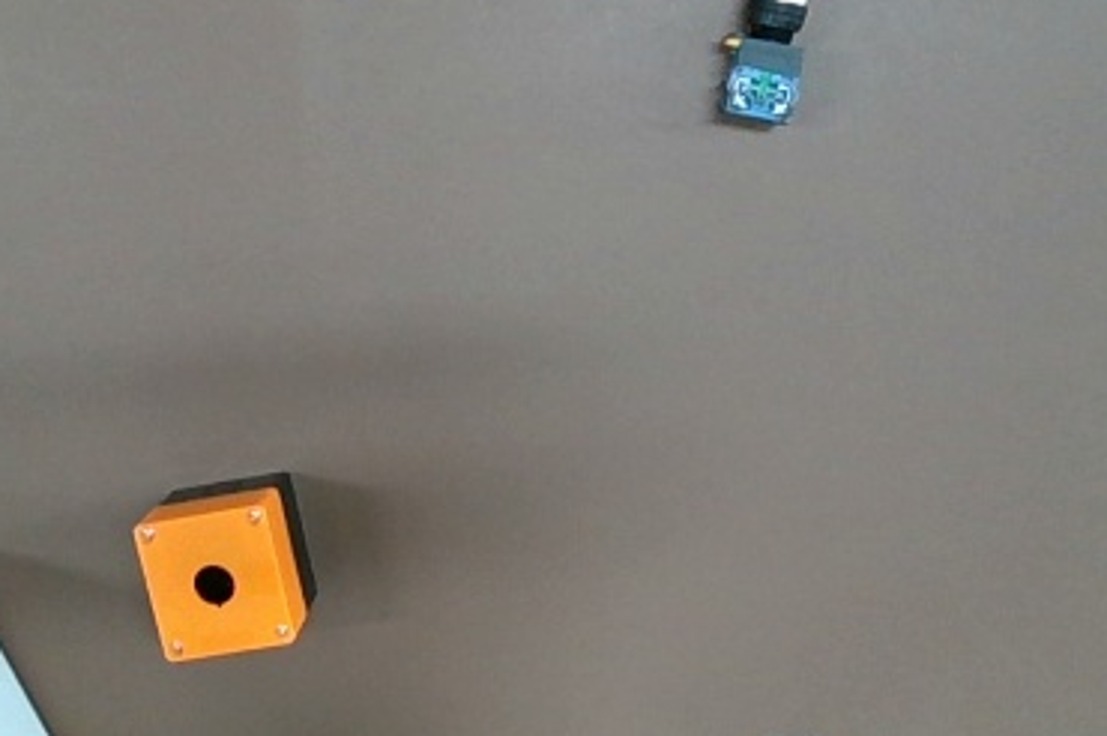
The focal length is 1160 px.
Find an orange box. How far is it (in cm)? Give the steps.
Location: (225, 546)
Endpoints: (209, 487), (243, 651)
Size in the image = sqrt((243 - 209)^2 + (651 - 487)^2) = 167 px
True size: about 9.0 cm
Distance from the camera = focal length * true size / size in the image = 1160 * 9.0 / 167 = 62.5 cm
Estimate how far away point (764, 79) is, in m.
0.578
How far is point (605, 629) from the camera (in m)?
0.668
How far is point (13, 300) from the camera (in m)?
0.649
